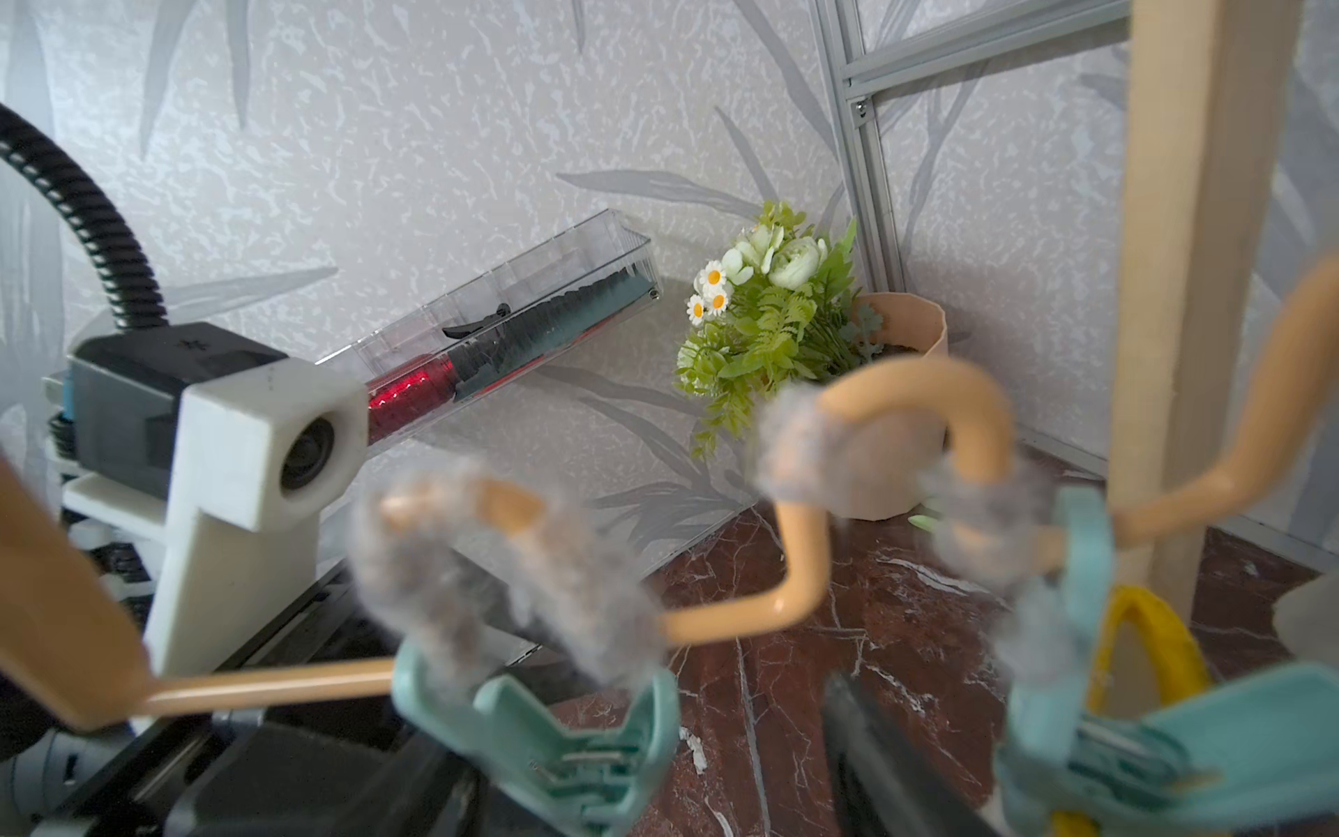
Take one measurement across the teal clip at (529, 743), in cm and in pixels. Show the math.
Physical size: about 3.8 cm
Opposite edges: (428, 732), (671, 759)
Apparent size = sqrt((671 - 428)^2 + (759 - 732)^2) = 244 px
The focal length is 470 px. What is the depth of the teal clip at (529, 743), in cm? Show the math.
Depth = focal length * physical size / apparent size = 470 * 3.8 / 244 = 7.3 cm
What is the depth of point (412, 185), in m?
0.460
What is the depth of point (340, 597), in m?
0.149
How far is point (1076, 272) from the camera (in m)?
0.430
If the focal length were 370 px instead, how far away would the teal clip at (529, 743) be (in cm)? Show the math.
Depth = focal length * physical size / apparent size = 370 * 3.8 / 244 = 5.8 cm
